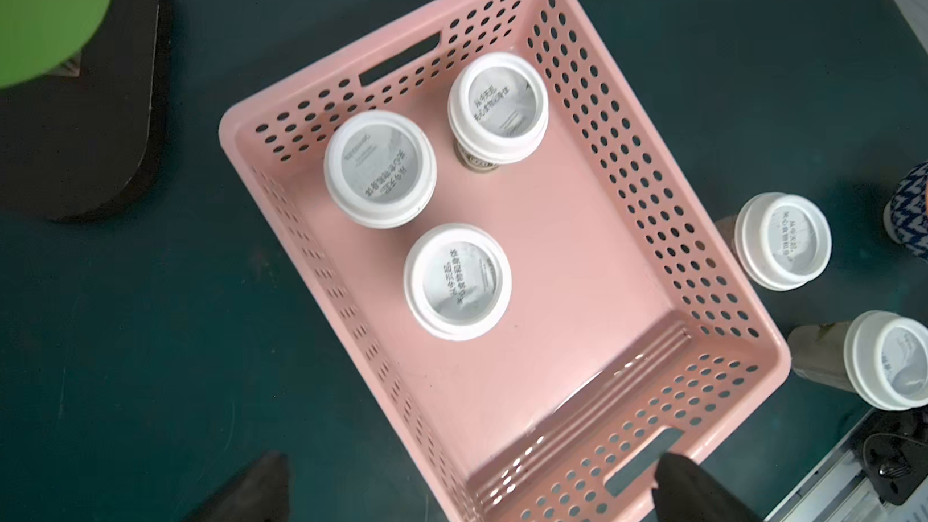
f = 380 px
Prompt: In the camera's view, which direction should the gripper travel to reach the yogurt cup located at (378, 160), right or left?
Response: Left

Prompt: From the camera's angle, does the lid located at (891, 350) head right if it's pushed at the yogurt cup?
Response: No

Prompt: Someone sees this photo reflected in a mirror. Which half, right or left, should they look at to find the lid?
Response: Left

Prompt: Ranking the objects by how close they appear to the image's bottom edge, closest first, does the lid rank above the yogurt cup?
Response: Yes

